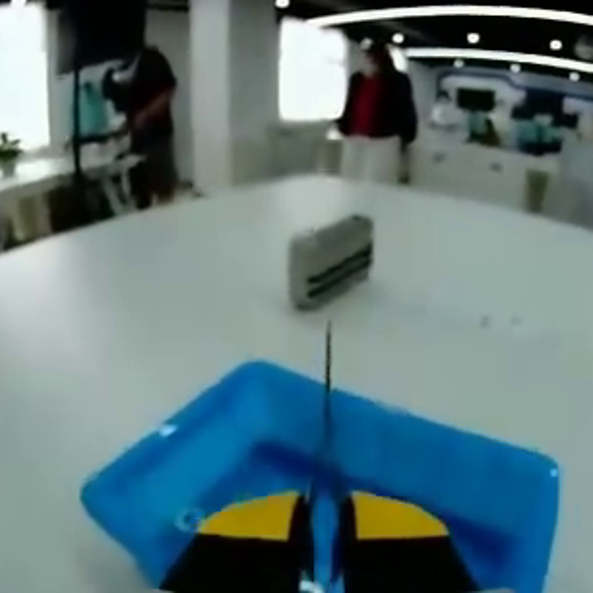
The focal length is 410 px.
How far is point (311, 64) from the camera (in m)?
4.97
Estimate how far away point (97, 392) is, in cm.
26.7
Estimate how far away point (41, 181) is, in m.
1.64
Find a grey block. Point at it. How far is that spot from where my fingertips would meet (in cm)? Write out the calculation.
Where the fingertips would meet: at (332, 480), depth ≈ 12.5 cm
Grey block: at (330, 258), depth ≈ 38.7 cm
Ahead = object depth − fingertip depth = 38.7 − 12.5 = 26.2 cm
Right of the fingertips ≈ 0.6 cm
Down from the fingertips ≈ -9.4 cm
Distance = √(ahead² + right² + down²) = √(26.2² + 0.6² + (-9.4)²) = 27.8 cm
